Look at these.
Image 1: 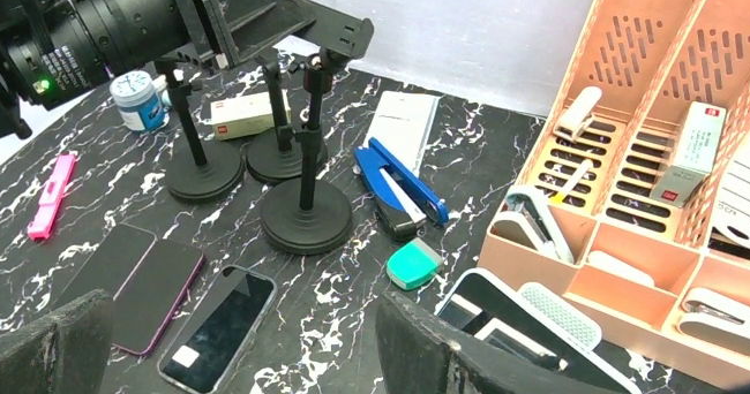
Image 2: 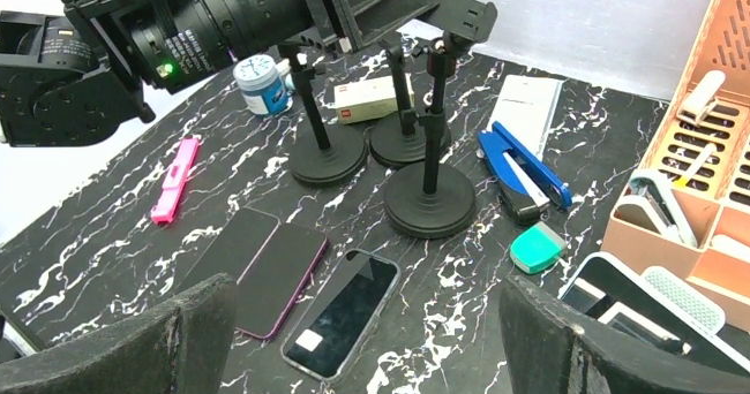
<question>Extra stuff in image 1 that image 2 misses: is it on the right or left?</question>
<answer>right</answer>
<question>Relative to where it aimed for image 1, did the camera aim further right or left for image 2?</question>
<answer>left</answer>
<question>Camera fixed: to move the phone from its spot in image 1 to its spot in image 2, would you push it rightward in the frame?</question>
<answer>yes</answer>
